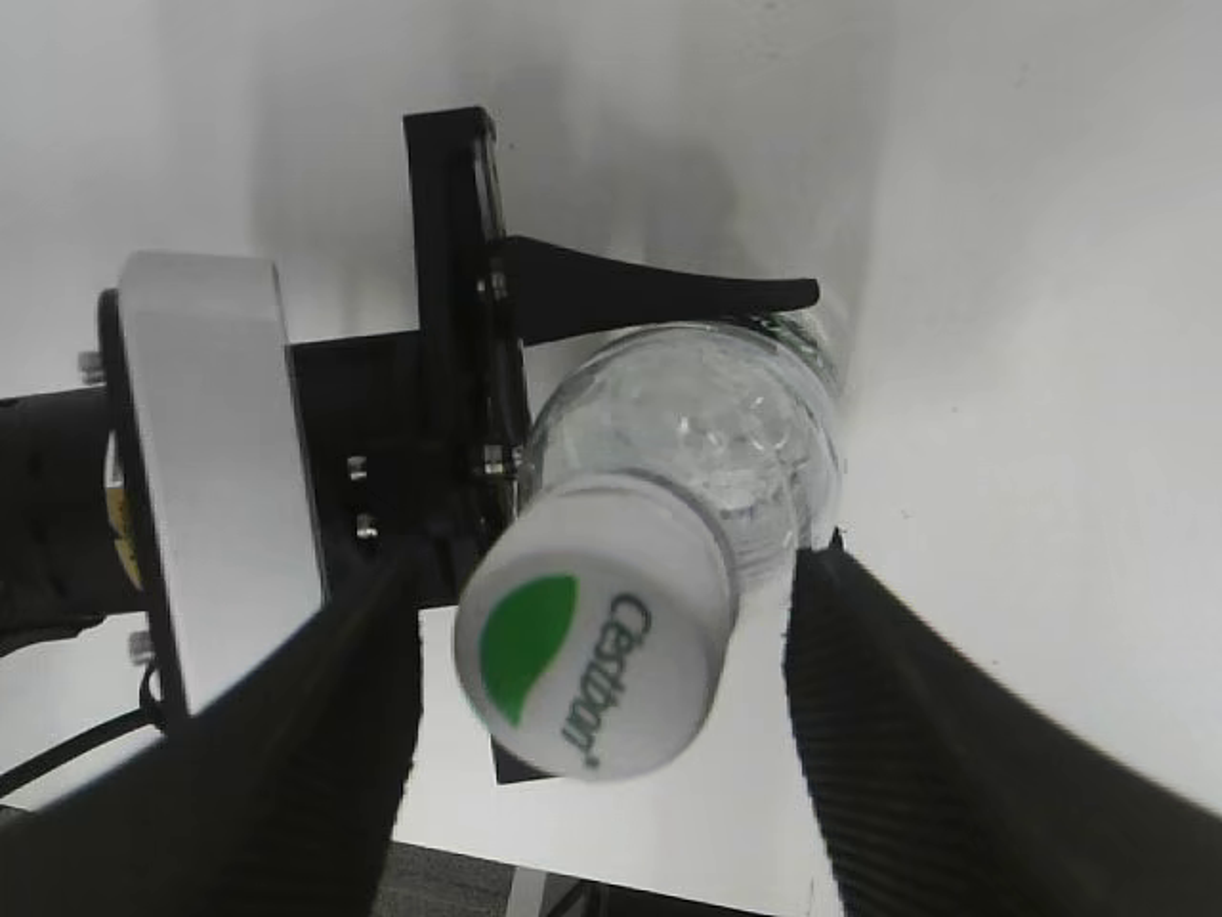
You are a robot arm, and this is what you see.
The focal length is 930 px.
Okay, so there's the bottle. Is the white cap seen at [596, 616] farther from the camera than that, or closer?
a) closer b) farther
a
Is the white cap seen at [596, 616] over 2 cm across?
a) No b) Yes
b
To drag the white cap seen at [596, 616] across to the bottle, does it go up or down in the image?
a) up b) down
a
